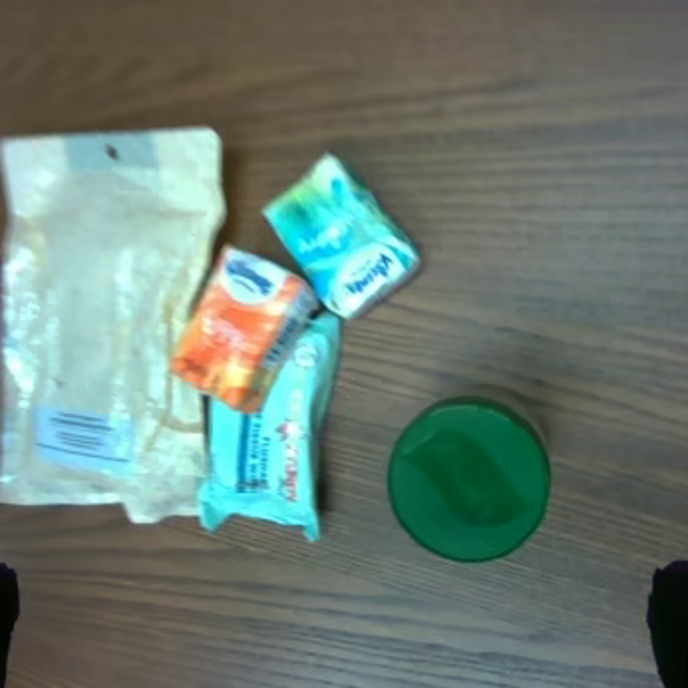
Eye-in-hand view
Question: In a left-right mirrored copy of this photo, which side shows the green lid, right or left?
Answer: left

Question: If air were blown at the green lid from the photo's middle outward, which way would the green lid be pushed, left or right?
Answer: right

